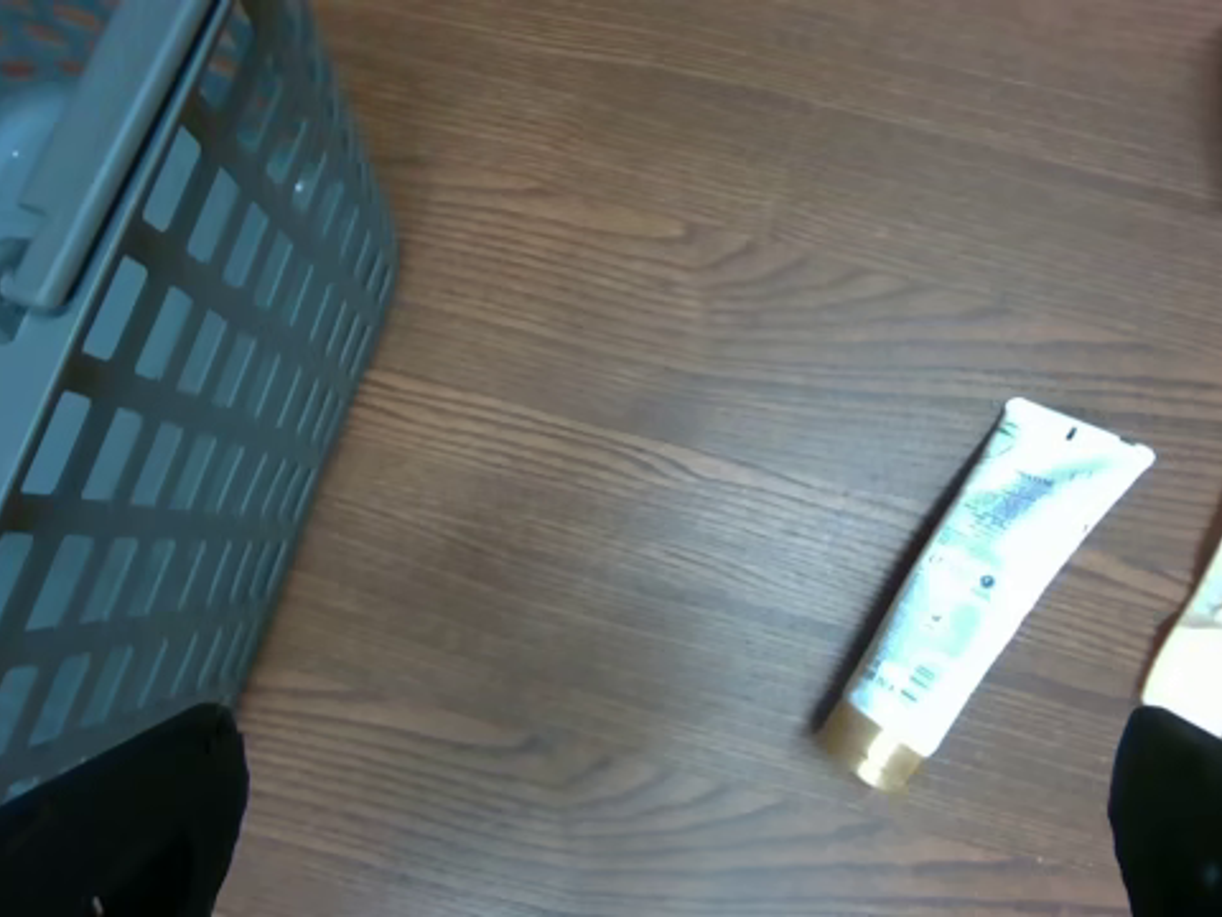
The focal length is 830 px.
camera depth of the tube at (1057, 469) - 16.2 inches
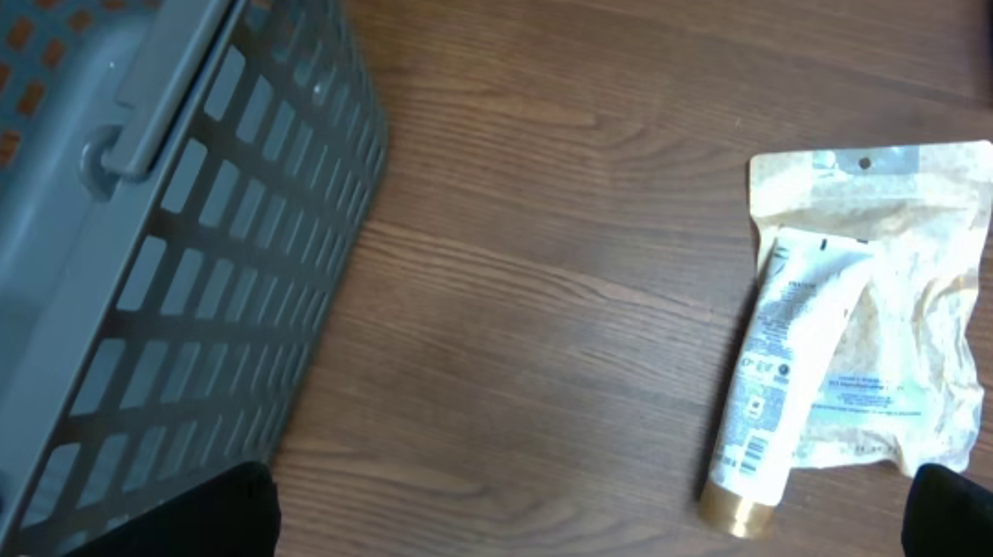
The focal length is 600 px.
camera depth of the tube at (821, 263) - 16.4 inches
